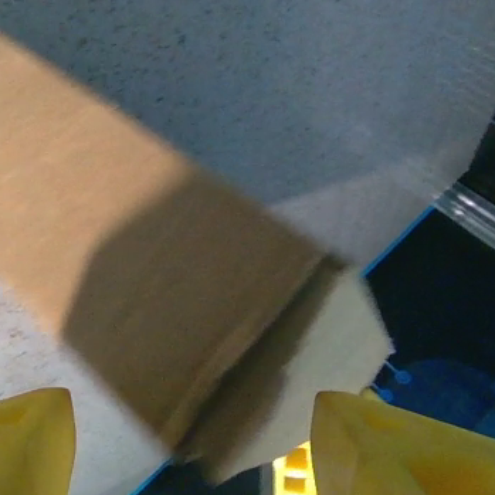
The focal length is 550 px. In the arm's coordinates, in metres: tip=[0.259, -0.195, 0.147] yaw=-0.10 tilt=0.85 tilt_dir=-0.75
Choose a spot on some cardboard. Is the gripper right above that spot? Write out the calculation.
Cardboard: at (142, 261)
Where the gripper would land: (178, 405)
Offset right in the picture: about 0.010 m (measured in the arm's xy plane; from this camera angle, the point appears left of the landing spot)
Offset up in the picture: about 0.010 m
Picture right, in the arm's axes = (cos(yaw), sin(yaw)) = (cos(-0.10), sin(-0.10)) = (0.995, -0.100)
Picture up, in the arm's axes = (-sin(yaw), cos(yaw)) = (0.100, 0.995)
Move = offset right * picture right + offset up * picture up = 0.010 * (0.995, -0.100) + 0.010 * (0.100, 0.995) = (0.011, 0.009) m
New position = tip + move = (0.259, -0.195) + (0.011, 0.009) = (0.270, -0.186) m
Length of the move = sqrt(0.011^2 + 0.009^2) = 0.014 m
Lined up (within 0.02 m)? 0.014 < 0.02, so yes
